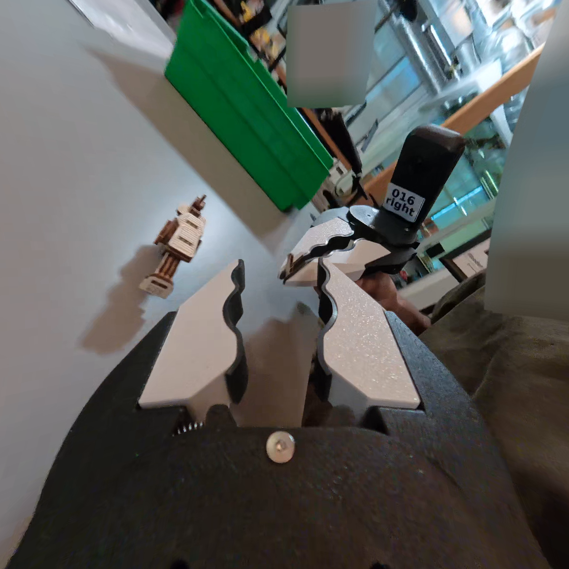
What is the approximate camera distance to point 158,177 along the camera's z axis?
22.4cm

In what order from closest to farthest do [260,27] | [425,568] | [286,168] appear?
1. [425,568]
2. [286,168]
3. [260,27]

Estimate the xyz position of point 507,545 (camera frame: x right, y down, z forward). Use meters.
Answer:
(0.038, 0.044, 0.041)

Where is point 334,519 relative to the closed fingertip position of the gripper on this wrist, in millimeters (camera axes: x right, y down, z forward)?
(9, 55, -112)

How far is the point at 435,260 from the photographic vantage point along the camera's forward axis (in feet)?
13.18

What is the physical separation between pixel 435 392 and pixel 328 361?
0.03m

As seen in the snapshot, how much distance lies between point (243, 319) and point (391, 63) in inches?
270.63

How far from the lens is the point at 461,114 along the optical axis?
212.5 centimetres

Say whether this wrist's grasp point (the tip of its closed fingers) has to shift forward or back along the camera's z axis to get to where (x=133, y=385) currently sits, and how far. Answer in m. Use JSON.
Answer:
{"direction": "back", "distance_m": 0.087}

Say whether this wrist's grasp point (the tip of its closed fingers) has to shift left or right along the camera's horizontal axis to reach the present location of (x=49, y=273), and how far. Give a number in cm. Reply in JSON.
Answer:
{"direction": "left", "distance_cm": 12.1}

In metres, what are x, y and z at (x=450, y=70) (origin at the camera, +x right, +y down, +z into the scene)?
(2.720, -3.496, 3.908)

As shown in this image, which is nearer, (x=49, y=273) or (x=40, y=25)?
(x=49, y=273)

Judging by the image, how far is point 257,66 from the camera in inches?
18.50

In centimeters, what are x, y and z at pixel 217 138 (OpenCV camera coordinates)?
(-10.6, -22.9, 37.5)

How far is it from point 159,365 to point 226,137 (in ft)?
1.31

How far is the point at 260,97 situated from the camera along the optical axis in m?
0.33

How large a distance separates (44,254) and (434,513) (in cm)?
18.2

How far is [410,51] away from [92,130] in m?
6.53

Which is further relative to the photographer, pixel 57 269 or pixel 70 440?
pixel 57 269

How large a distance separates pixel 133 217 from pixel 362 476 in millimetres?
206

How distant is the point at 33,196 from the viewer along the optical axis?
5.36 inches

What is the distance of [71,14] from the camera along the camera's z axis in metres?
0.26

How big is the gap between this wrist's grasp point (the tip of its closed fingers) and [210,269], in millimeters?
89

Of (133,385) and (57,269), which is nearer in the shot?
(133,385)

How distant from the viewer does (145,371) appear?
0.07 metres

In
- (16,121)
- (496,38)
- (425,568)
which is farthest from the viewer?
(496,38)

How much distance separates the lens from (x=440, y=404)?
62mm
